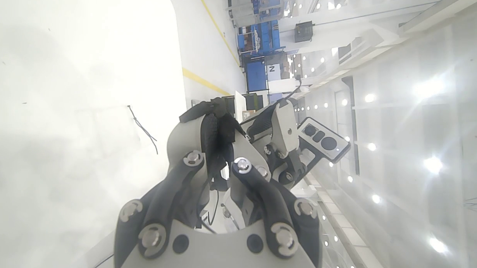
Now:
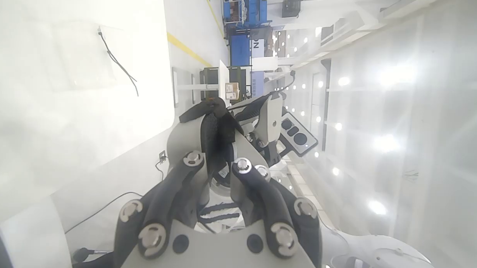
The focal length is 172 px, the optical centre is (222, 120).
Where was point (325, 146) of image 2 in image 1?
[359, 169]
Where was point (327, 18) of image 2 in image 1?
[342, 38]
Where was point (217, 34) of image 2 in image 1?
[232, 64]
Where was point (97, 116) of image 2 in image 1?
[123, 176]
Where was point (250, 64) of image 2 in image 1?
[267, 88]
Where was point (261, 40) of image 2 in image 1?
[277, 65]
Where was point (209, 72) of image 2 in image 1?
[227, 100]
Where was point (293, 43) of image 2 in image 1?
[310, 64]
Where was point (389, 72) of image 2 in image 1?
[421, 85]
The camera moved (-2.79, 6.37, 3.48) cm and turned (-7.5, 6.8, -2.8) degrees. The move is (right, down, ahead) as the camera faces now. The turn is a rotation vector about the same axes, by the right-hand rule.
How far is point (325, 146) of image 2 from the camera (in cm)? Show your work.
Same point in image 1: (359, 169)
Lens distortion: small
Without the rotation = (359, 169) rotated by (7.5, -6.8, 2.8) degrees = (323, 148)
Disparity in x = 323 - 325 = -2 px, too small to triangulate
Depth by eye ~ 558.7 cm
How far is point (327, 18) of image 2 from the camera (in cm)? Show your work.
Same point in image 1: (342, 38)
Lens distortion: small
Without the rotation = (342, 38) rotated by (7.5, -6.8, 2.8) degrees = (325, 22)
Disparity in y = 22 - 18 = 4 px, too small to triangulate
Depth by eye ~ 460.7 cm
